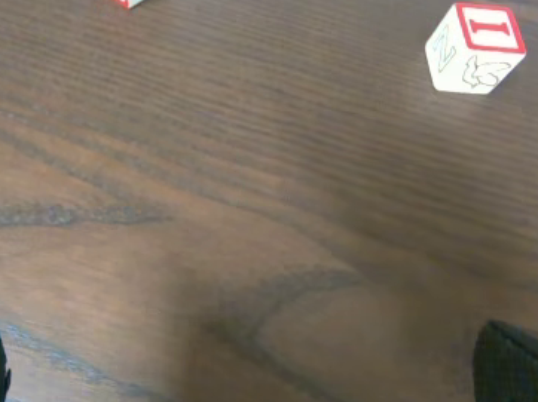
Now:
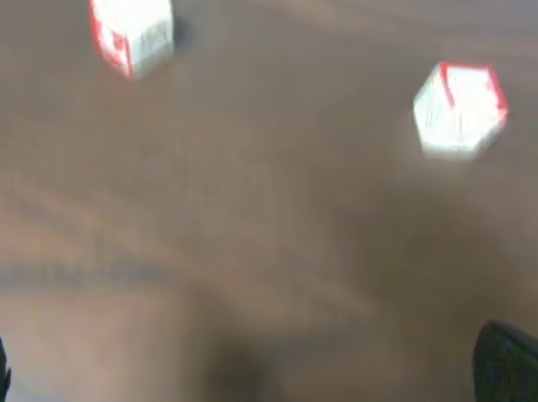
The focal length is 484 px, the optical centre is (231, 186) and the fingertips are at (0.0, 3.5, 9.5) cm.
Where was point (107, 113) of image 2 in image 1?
[102, 50]
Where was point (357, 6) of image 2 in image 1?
out of view
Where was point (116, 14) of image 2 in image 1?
out of view
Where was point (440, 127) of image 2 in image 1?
[453, 72]
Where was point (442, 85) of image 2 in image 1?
[457, 27]
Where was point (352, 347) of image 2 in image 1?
[348, 292]
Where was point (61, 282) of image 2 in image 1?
[56, 223]
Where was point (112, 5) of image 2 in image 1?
out of view
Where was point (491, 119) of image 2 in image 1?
[507, 64]
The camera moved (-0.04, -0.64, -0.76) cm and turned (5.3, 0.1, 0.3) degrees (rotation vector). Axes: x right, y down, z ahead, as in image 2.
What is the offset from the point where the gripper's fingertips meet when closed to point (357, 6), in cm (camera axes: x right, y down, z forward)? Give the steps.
Match in image 1: out of view, so can't triangulate
Depth ≈ 30.0 cm
Right of the camera = (x − centre x) × depth / focal length = (357 − 231) × 30.0 / 484 = 7.8 cm
Down from the camera = (y − centre y) × depth / focal length = (6 − 186) × 30.0 / 484 = -11.2 cm
Offset = (right, down, depth) − fingertips = (7.8, -11.2, 30.0) − (0.0, 3.5, 9.5) = (7.8, -14.7, 20.5) cm
Between the fingers? no
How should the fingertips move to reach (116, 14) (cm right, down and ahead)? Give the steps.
Match in image 1: out of view, so can't triangulate
Depth ≈ 23.3 cm
Right of the camera = (x − centre x) × depth / focal length = (116 − 231) × 23.3 / 484 = -5.5 cm
Down from the camera = (y − centre y) × depth / focal length = (14 − 186) × 23.3 / 484 = -8.3 cm
Offset = (right, down, depth) − fingertips = (-5.5, -8.3, 23.3) − (0.0, 3.5, 9.5) = (-5.5, -11.8, 13.8) cm
Between the fingers? no
